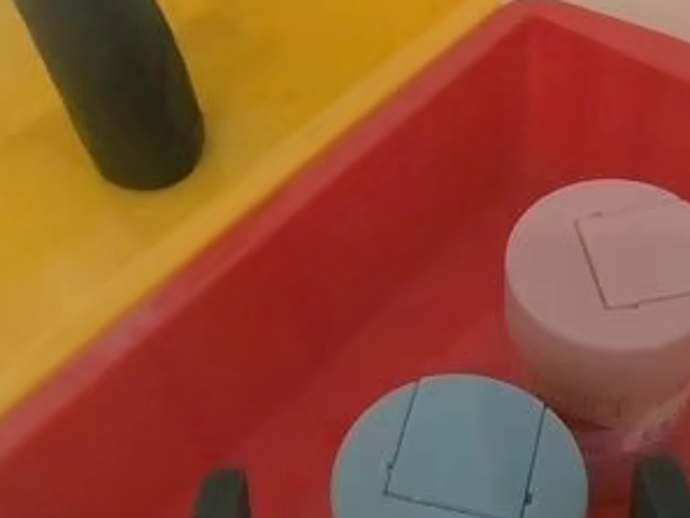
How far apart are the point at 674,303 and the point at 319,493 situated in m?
0.126

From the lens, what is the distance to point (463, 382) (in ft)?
0.633

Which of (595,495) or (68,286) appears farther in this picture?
(68,286)

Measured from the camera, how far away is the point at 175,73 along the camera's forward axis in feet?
1.111

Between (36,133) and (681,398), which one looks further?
(36,133)

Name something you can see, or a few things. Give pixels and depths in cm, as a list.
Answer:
- blue-lidded jar (461, 465): 18.2 cm

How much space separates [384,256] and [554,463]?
5.09 inches

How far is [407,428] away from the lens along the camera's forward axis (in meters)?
0.188

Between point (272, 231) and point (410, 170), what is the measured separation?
5.7 cm

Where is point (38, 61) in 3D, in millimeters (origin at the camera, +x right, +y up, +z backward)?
(-124, 80, -379)

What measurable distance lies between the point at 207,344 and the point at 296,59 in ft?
0.608

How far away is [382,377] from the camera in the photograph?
297 millimetres

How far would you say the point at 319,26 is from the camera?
385mm

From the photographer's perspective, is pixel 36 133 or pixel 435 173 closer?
pixel 435 173

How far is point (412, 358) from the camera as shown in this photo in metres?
0.300

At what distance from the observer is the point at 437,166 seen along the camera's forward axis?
0.300 meters

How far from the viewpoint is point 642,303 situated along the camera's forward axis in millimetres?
205

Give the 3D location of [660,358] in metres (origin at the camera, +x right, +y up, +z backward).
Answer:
(0.072, -0.023, -0.202)
